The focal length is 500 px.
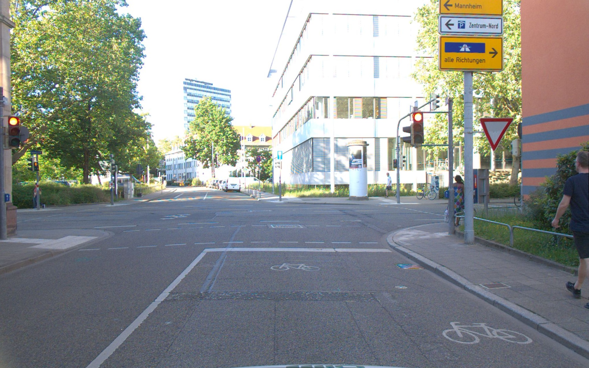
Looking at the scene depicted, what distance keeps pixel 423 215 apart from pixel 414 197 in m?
17.2

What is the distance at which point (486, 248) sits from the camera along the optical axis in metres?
10.4

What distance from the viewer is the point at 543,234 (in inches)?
394

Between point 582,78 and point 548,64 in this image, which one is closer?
point 582,78

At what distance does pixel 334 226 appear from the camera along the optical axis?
16537 mm

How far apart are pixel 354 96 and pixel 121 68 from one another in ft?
73.9

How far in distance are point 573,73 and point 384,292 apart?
11294mm

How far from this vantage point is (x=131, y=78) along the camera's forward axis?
118 feet

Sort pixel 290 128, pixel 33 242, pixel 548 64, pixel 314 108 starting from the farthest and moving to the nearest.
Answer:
pixel 290 128
pixel 314 108
pixel 548 64
pixel 33 242

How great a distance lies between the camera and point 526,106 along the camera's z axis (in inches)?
675

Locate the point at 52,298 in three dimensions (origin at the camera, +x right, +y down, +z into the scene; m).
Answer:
(-3.50, 1.59, 7.03)

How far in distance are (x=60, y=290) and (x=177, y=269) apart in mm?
1976

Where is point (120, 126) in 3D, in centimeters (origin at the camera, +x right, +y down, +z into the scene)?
(-1321, -386, 3660)

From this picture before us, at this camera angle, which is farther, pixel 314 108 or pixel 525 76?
pixel 314 108

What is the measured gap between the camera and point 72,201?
3423 centimetres

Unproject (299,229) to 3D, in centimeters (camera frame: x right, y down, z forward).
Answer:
(0, 145, 1555)

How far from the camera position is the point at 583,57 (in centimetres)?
1436

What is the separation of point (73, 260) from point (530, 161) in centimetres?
1444

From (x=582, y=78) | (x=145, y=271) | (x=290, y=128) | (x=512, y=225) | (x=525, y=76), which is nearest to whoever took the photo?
(x=145, y=271)

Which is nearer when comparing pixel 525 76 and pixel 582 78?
pixel 582 78

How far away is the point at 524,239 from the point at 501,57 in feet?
13.1

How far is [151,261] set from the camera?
9.93 m

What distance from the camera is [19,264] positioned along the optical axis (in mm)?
9795
